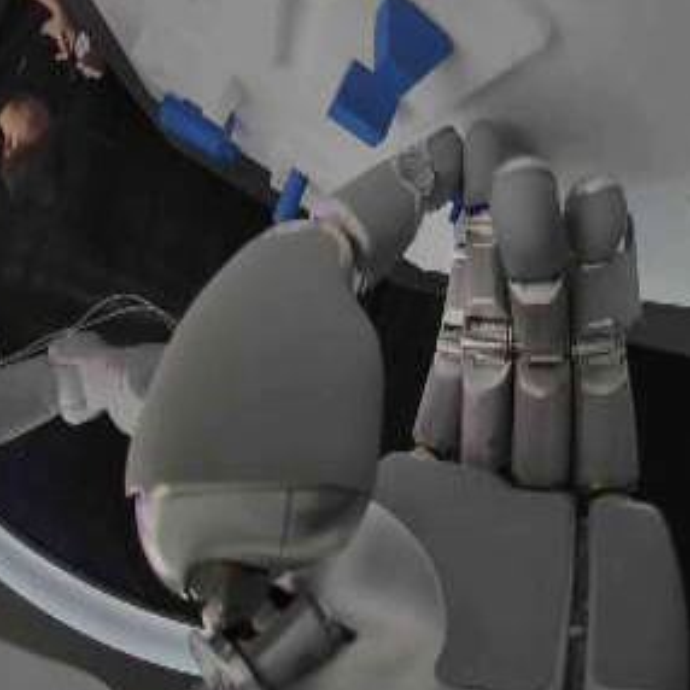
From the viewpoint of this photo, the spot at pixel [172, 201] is 0.991 m away.
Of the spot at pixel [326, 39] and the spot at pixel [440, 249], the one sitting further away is the spot at pixel [440, 249].
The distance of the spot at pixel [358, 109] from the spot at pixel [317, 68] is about 0.038 m.
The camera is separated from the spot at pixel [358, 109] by 0.098 m.
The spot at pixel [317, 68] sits 0.117 m from the camera.
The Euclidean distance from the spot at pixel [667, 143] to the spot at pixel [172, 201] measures 1.202 m.
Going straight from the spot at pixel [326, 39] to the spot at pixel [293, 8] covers 0.016 m.
